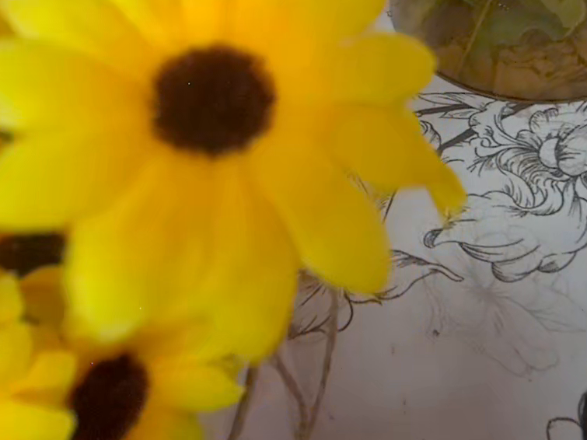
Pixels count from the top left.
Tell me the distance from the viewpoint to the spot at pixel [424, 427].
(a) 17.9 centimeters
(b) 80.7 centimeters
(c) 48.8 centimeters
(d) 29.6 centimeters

a

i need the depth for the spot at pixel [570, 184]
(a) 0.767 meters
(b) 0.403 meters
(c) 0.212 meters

c

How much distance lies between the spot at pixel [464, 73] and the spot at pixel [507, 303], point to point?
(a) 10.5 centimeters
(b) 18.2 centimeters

a

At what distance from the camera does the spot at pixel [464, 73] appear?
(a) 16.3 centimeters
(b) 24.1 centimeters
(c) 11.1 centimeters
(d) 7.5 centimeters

b

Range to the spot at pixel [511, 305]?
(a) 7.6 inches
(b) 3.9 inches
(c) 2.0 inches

a

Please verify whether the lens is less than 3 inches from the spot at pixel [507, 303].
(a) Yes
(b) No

b

